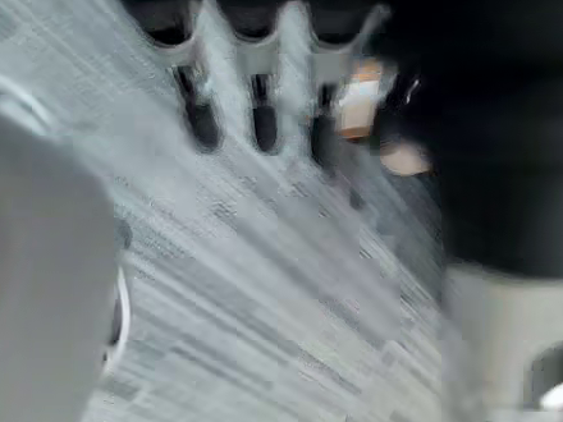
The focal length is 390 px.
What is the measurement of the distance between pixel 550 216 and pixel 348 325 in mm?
838

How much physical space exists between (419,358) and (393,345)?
0.12 metres

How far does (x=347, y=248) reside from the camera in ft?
2.76

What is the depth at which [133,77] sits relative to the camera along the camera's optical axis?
2.015ft

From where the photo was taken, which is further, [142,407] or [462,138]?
[142,407]

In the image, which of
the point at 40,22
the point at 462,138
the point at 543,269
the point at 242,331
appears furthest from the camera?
the point at 242,331

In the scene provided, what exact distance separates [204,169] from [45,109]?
237 mm

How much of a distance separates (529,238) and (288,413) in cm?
83.8

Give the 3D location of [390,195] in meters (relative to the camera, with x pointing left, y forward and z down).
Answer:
(-0.254, 0.900, -0.035)

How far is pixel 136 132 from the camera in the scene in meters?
0.62

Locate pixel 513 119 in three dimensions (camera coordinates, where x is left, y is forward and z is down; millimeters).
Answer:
(-39, 67, -15)

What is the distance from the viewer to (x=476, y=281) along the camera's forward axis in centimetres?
10.1

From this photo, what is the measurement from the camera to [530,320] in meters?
0.12

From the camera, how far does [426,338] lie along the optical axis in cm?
101.2

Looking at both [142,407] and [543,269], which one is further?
[142,407]

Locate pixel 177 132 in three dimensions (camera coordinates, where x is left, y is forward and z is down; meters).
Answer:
(0.172, 0.659, -0.128)

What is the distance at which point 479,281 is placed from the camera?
101mm

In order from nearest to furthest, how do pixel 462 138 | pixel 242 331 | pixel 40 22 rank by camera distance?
pixel 462 138, pixel 40 22, pixel 242 331

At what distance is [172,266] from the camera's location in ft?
2.14

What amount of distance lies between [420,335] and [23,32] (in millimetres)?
1013

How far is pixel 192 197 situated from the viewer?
0.67m

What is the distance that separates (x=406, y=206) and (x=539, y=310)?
0.84m

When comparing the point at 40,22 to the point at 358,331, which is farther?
the point at 358,331
